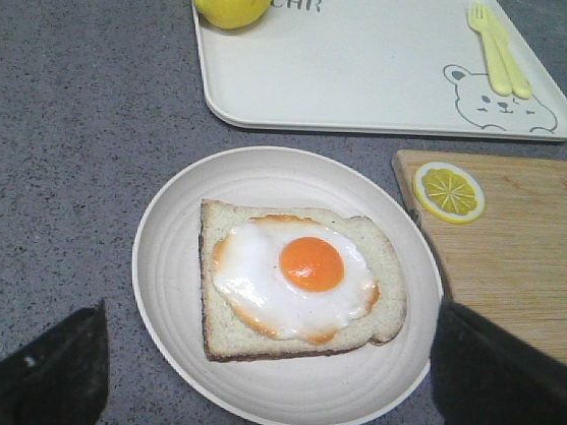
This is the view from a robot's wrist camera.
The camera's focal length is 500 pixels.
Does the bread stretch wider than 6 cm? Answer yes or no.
yes
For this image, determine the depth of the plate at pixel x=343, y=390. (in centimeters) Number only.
29.5
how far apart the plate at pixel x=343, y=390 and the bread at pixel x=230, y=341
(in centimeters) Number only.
7.3
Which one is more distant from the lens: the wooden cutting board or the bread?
wooden cutting board
